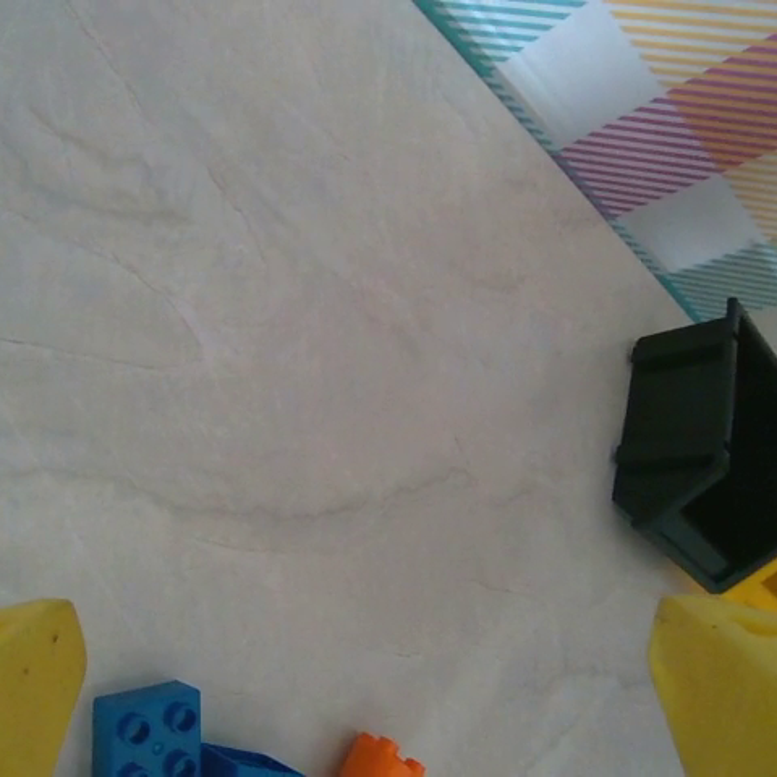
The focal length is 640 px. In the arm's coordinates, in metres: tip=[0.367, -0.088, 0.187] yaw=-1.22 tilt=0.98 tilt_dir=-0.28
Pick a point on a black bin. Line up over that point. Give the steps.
Black bin: at (706, 445)
Spot straight below the gripper: (38, 597)
Error right in the picture: about 0.364 m
Error up in the picture: about 0.084 m
Picture right, in the arm's axes = (cos(yaw), sin(yaw)) = (cos(-1.22), sin(-1.22)) = (0.344, -0.939)
Picture up, in the arm's axes = (-sin(yaw), cos(yaw)) = (0.939, 0.344)
Move = error right * picture right + error up * picture up = 0.364 * (0.344, -0.939) + 0.084 * (0.939, 0.344) = (0.204, -0.313) m
Target = tip + move = (0.367, -0.088) + (0.204, -0.313) = (0.571, -0.401) m
Length of the move = sqrt(0.204^2 + (-0.313)^2) = 0.374 m
Lined up before moving (within 0.02 m)? 0.374 >= 0.02, so no
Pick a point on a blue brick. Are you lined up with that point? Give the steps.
Blue brick: at (148, 734)
Spot straight below the gripper: (38, 597)
Error right in the picture: about 0.033 m
Error up in the picture: about -0.043 m
Picture right, in the arm's axes = (cos(yaw), sin(yaw)) = (cos(-1.22), sin(-1.22)) = (0.344, -0.939)
Picture up, in the arm's axes = (-sin(yaw), cos(yaw)) = (0.939, 0.344)
Move = error right * picture right + error up * picture up = 0.033 * (0.344, -0.939) + (-0.043) * (0.939, 0.344) = (-0.029, -0.046) m
Target = tip + move = (0.367, -0.088) + (-0.029, -0.046) = (0.338, -0.134) m
Length of the move = sqrt((-0.029)^2 + (-0.046)^2) = 0.054 m
Lined up (within 0.02 m)? 0.054 >= 0.02, so no
